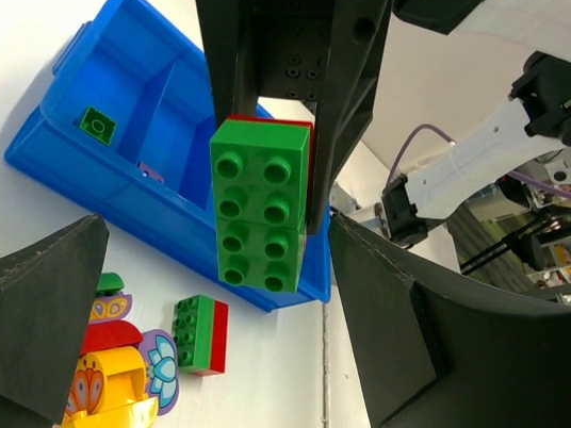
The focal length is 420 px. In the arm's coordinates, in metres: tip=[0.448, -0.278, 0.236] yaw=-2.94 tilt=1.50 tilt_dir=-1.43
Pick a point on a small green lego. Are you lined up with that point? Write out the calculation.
Small green lego: at (259, 159)
Where the gripper would land if it went straight down: (215, 224)
Error right in the image: about -0.004 m
Error up in the image: about 0.012 m
Image right, in the arm's axes = (cos(yaw), sin(yaw)) = (cos(-2.94), sin(-2.94)) = (-0.980, -0.200)
Image up, in the arm's axes = (-sin(yaw), cos(yaw)) = (0.200, -0.980)
Move = error right * image right + error up * image up = -0.004 * (-0.980, -0.200) + 0.012 * (0.200, -0.980) = (0.006, -0.011) m
Target = tip + move = (0.448, -0.278) + (0.006, -0.011) = (0.454, -0.289) m
Distance to move = sqrt(0.006^2 + (-0.011)^2) = 0.013 m
Lined up (within 0.02 m)? 0.013 < 0.02, so yes
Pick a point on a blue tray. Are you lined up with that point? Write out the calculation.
Blue tray: at (129, 66)
Where the gripper would land if it went straight down: (215, 224)
Error right in the image: about 0.045 m (measured in the arm's xy plane; from this camera angle, the point appears left of the landing spot)
Error up in the image: about 0.299 m
Image right, in the arm's axes = (cos(yaw), sin(yaw)) = (cos(-2.94), sin(-2.94)) = (-0.980, -0.200)
Image up, in the arm's axes = (-sin(yaw), cos(yaw)) = (0.200, -0.980)
Move = error right * image right + error up * image up = 0.045 * (-0.980, -0.200) + 0.299 * (0.200, -0.980) = (0.016, -0.302) m
Target = tip + move = (0.448, -0.278) + (0.016, -0.302) = (0.464, -0.580) m
Distance to move = sqrt(0.016^2 + (-0.302)^2) = 0.302 m
Lined up (within 0.02 m)? 0.302 >= 0.02, so no
